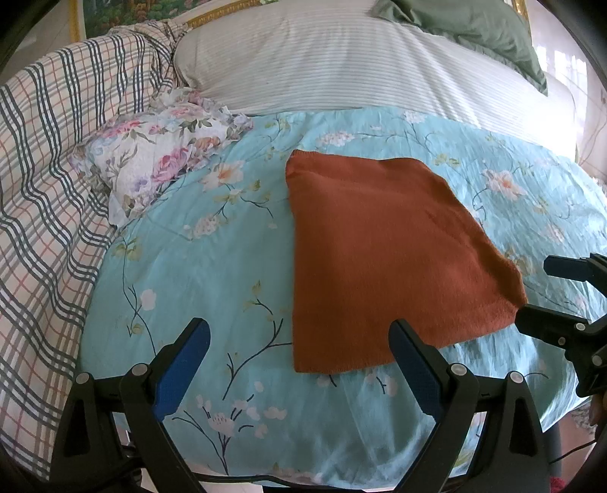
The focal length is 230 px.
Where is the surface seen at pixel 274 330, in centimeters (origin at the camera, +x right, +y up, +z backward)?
(-2.2, -6.8, -21.0)

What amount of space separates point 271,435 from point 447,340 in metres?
0.162

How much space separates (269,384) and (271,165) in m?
0.373

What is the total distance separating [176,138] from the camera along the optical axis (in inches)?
16.92

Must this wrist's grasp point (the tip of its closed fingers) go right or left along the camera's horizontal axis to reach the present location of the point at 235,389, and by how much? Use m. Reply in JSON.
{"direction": "left", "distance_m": 0.054}

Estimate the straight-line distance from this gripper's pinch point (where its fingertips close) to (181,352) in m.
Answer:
0.068

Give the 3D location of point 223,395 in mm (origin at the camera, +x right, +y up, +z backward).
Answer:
(-65, -119, -170)

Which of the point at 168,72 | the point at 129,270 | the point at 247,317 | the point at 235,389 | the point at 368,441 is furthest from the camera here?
the point at 168,72

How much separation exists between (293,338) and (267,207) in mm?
210

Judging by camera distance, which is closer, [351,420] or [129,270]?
[351,420]

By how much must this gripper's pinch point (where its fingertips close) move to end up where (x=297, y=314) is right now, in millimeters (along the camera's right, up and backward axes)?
(-1, -16, -69)

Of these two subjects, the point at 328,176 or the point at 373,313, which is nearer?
the point at 373,313

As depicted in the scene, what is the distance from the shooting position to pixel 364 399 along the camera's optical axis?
0.158 metres

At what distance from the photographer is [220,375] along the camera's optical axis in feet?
0.598

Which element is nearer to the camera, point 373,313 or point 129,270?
point 373,313

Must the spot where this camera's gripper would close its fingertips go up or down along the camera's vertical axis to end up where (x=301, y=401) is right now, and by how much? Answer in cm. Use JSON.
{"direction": "down", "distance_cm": 8.2}

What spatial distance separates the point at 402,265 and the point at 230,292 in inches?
6.98

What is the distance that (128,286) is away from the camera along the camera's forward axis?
0.871 feet

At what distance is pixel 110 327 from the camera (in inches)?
8.70

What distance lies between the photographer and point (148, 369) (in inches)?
2.64

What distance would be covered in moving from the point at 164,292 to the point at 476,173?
58.1cm

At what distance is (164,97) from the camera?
47.9 centimetres

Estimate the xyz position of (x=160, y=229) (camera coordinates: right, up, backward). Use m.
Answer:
(-0.230, 0.045, -0.343)

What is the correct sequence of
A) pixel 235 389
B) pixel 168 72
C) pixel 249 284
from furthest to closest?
pixel 168 72, pixel 249 284, pixel 235 389

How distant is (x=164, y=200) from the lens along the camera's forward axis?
1.308 feet

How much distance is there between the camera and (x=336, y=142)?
0.442 metres

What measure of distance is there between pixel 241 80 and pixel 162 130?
0.843ft
